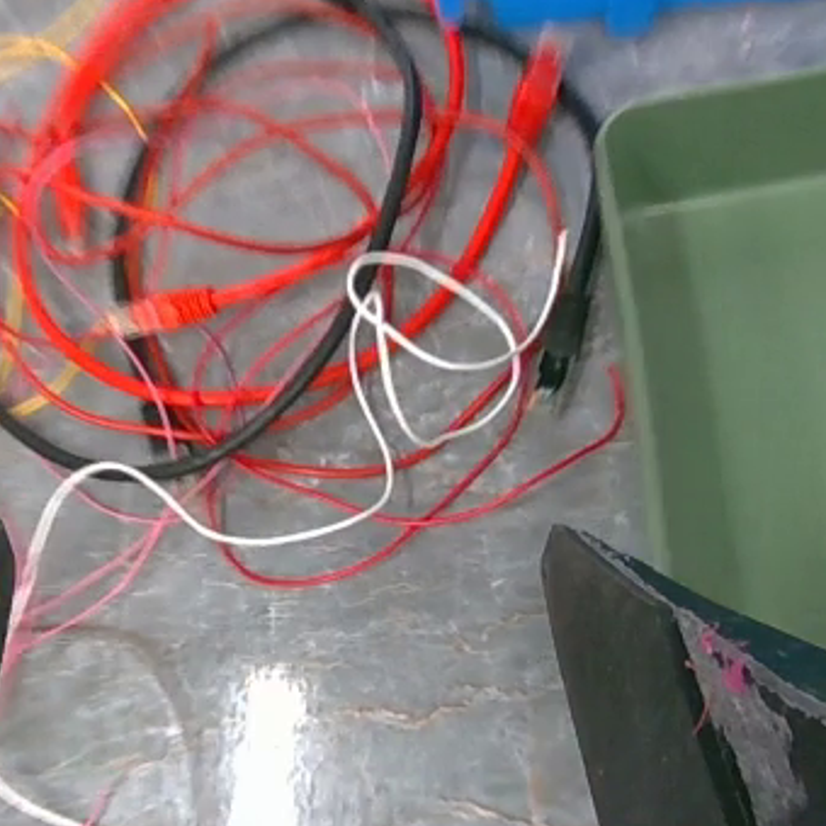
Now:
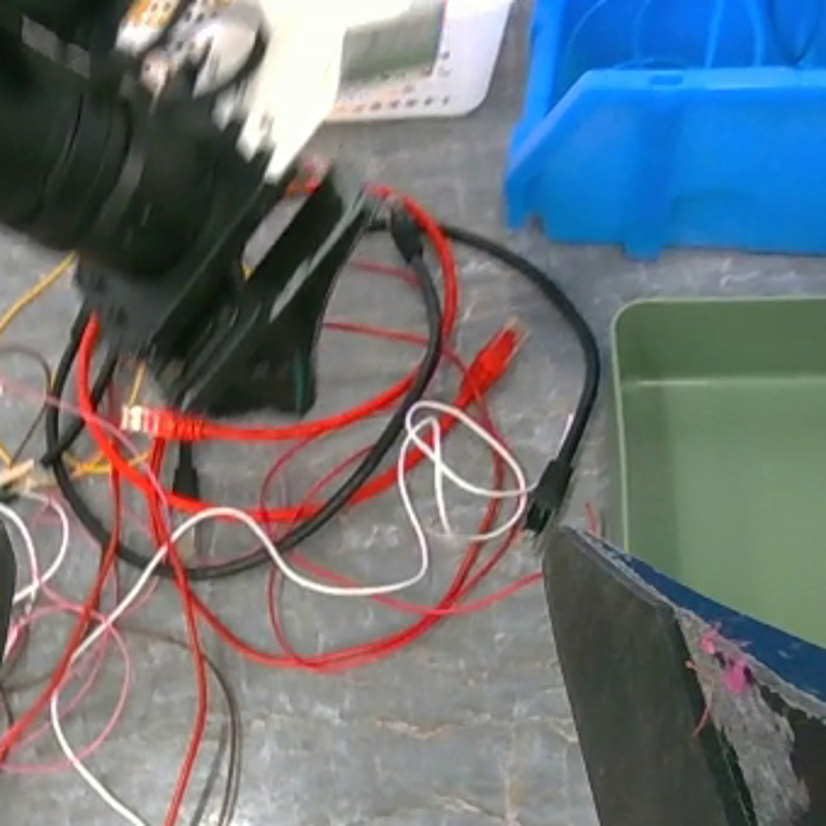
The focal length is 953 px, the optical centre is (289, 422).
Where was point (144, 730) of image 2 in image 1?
[74, 755]
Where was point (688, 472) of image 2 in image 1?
[722, 326]
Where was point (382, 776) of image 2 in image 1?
[370, 783]
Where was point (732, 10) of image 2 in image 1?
out of view
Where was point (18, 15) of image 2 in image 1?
out of view
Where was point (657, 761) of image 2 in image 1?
on the gripper
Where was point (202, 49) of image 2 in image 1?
out of view
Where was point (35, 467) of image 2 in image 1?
out of view
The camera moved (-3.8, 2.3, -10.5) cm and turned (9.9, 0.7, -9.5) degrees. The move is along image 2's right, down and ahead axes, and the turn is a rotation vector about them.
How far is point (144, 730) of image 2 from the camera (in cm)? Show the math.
Match in image 1: (74, 755)
Lens distortion: small
Without the rotation = (74, 755) rotated by (-9.9, -0.7, 9.5) degrees = (-26, 908)
Disparity in y = 908 - 730 = 178 px
Pixels from centre = 908 - 422 = 486 px
Depth = (focal length * move down - pixels from centre * move ahead) / disparity = (953 * 2.3 - 486 * (-10.5)) / 178 = (2191.9 - (-5103)) / 178 = 7294.9 / 178 = 41.0 cm
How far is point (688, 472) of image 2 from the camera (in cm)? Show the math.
Match in image 1: (722, 326)
Lens distortion: small
Without the rotation = (722, 326) rotated by (-9.9, -0.7, 9.5) degrees = (706, 562)
Disparity in y = 562 - 472 = 90 px
Pixels from centre = 562 - 422 = 140 px
Depth = (focal length * move down - pixels from centre * move ahead) / disparity = (953 * 2.3 - 140 * (-10.5)) / 90 = (2191.9 - (-1470)) / 90 = 3661.9 / 90 = 40.7 cm
